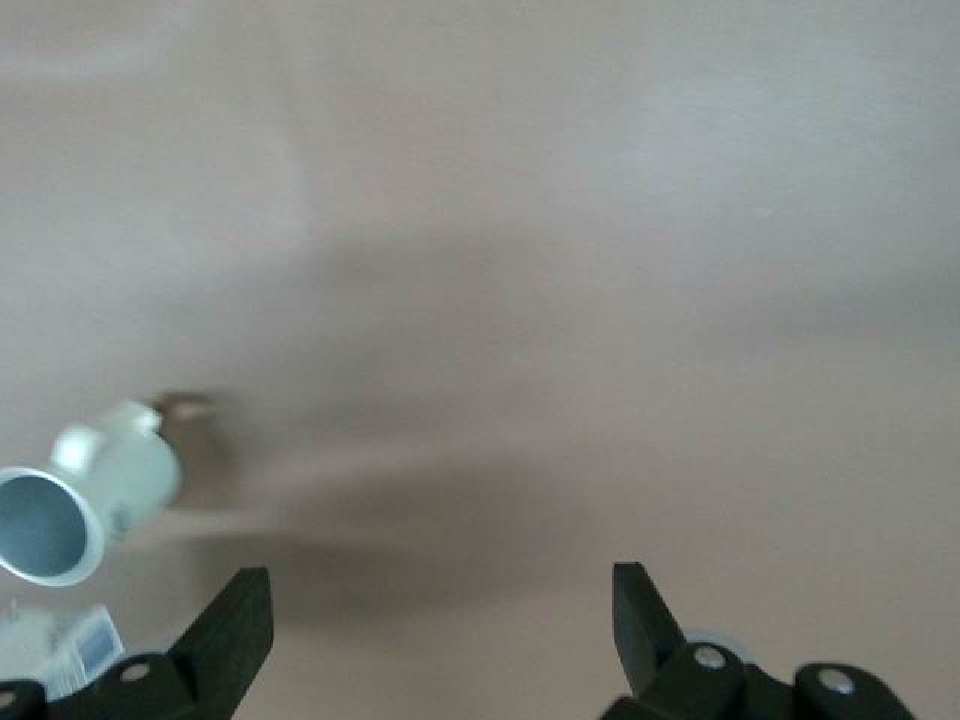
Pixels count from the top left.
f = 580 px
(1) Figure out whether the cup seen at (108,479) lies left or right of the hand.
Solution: left
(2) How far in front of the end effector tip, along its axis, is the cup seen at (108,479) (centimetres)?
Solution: 20.8
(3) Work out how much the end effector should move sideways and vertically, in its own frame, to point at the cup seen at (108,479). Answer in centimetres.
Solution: left by 23.0, down by 4.0
